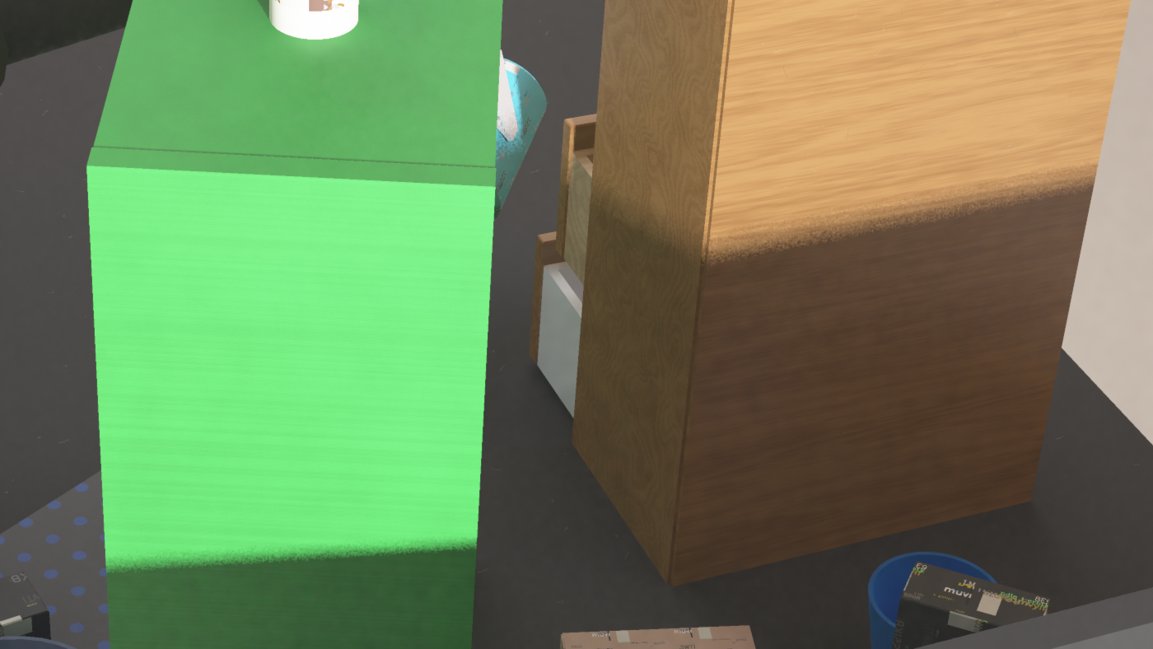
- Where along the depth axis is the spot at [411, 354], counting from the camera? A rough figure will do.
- 1.3 m.
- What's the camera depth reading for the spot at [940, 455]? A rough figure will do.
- 2.0 m.
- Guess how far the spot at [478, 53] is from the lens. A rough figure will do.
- 1.3 m.
